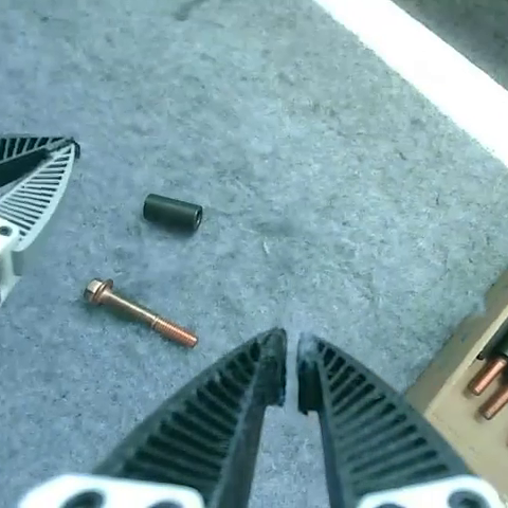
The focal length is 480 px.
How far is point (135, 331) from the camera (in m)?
0.307
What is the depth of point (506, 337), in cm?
32.3
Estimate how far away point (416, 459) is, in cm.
8.3
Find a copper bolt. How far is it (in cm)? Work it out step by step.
Location: (98, 293)
Opposite edges: (88, 285), (194, 334)
Span in the image = √((194 - 88)² + (334 - 285)²) = 117 px
True span ≈ 7.1 cm
Depth = focal length · true span / span in the image = 480 · 7.1 / 117 = 29.1 cm
